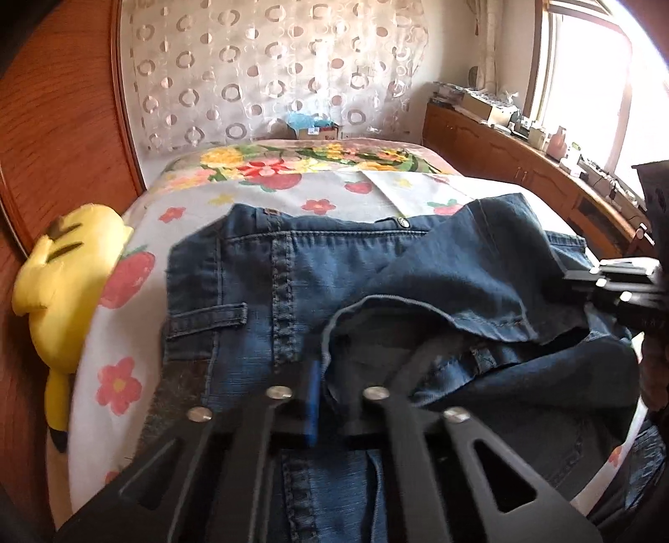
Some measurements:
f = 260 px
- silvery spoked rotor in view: NO
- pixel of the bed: (197,209)
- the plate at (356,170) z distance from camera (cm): Not in the image
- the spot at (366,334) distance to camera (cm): 13.0
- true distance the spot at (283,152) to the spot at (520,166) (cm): 135.0
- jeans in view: YES
